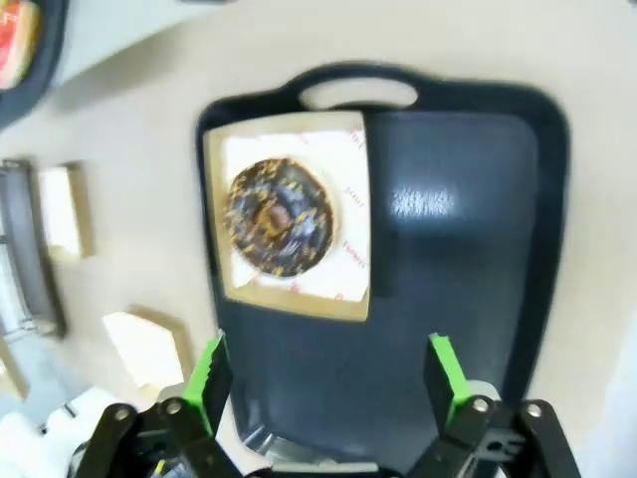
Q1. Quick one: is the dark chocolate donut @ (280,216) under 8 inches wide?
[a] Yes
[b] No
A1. [a]

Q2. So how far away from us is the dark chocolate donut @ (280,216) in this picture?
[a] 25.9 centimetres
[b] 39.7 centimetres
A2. [a]

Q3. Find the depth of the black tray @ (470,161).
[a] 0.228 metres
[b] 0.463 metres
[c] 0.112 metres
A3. [a]

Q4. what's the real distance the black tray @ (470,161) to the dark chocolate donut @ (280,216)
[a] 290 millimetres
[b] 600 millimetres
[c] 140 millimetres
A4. [c]

